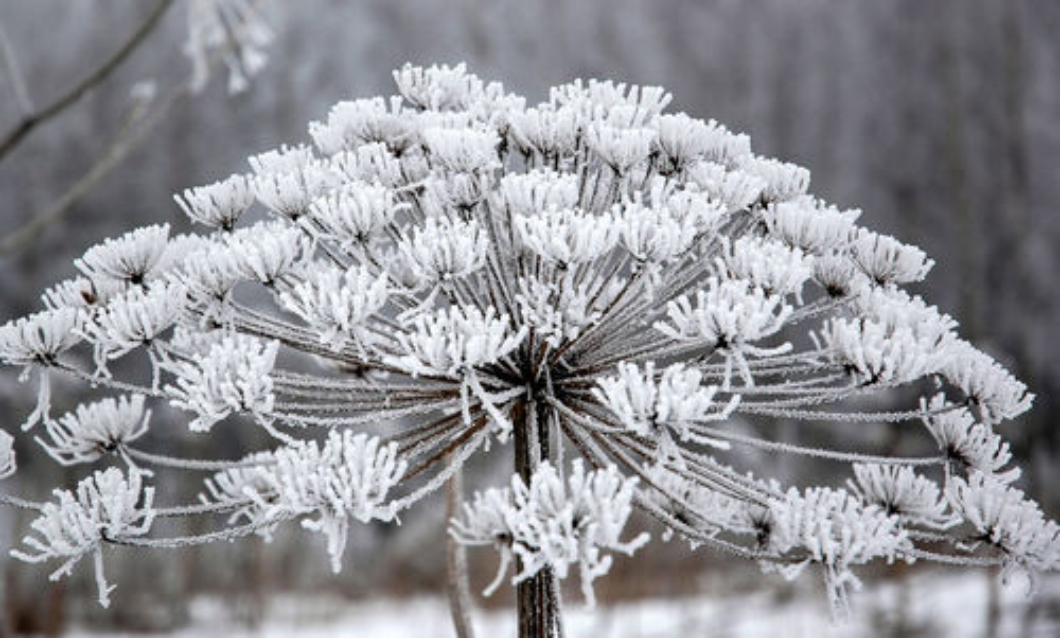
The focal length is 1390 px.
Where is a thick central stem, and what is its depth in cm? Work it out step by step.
Location: (543, 579)
Opposite edges: (528, 399), (541, 636)
Span in pixels = √((541 − 528)² + (636 − 399)²) = 237 px
Actual span ≈ 11.5 cm
Distance from the camera = focal length × actual span ÷ span in pixels = 1390 × 11.5 ÷ 237 = 67.4 cm
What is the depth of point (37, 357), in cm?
71.7
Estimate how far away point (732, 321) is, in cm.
65.1
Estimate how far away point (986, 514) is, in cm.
67.4
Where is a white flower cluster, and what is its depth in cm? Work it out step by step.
Location: (554, 522)
Opposite edges: (450, 528), (628, 518)
Span in pixels = √((628 − 450)² + (528 − 518)²) = 178 px
Actual span ≈ 7.6 cm
Distance from the camera = focal length × actual span ÷ span in pixels = 1390 × 7.6 ÷ 178 = 59.3 cm
